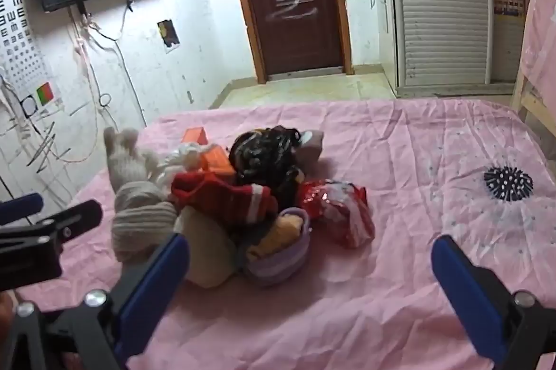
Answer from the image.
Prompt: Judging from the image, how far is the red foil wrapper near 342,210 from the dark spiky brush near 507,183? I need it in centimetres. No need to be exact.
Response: Roughly 17 centimetres

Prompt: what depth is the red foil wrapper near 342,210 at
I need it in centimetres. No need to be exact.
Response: Roughly 21 centimetres

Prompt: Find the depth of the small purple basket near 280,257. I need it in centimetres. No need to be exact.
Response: Roughly 18 centimetres

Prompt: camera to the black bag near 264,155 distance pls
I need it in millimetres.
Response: Roughly 244 millimetres

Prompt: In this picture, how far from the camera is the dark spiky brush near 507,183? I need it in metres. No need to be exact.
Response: Roughly 0.23 metres

